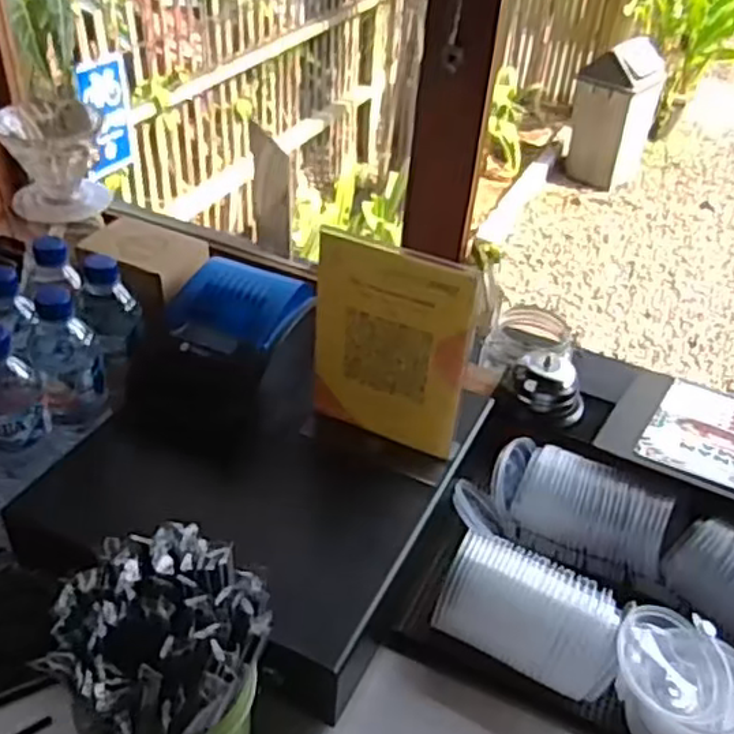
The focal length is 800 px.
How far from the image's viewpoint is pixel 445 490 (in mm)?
778

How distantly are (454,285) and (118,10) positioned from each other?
1.828 m

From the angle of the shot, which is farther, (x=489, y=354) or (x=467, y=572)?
(x=489, y=354)

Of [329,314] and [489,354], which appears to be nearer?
[329,314]

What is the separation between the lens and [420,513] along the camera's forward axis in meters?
0.721

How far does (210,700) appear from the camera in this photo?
1.524 feet

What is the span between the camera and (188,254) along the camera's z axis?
851 millimetres

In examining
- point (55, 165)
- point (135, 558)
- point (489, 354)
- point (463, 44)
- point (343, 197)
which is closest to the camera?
point (135, 558)

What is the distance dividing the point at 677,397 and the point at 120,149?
171.1cm

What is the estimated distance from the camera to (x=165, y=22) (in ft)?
7.446

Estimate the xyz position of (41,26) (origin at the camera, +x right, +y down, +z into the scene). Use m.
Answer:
(-0.484, -0.506, 1.186)

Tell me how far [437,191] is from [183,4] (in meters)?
1.806

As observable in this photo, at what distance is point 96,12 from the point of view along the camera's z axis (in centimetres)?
203.0

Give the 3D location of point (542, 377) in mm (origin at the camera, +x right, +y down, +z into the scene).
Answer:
(194, 11, 883)

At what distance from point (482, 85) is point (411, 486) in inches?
15.81

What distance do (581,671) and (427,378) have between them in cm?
27.7

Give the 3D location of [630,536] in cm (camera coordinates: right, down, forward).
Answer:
(24.7, 15.9, 74.6)

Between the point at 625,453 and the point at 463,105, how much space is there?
383 millimetres

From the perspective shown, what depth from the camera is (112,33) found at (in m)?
2.096

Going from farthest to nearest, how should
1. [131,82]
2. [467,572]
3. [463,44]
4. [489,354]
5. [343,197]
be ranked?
[343,197], [131,82], [489,354], [463,44], [467,572]

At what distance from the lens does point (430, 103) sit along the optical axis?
0.820 metres

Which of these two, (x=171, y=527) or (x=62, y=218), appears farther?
(x=62, y=218)

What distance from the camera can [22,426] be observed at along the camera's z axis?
2.306 ft
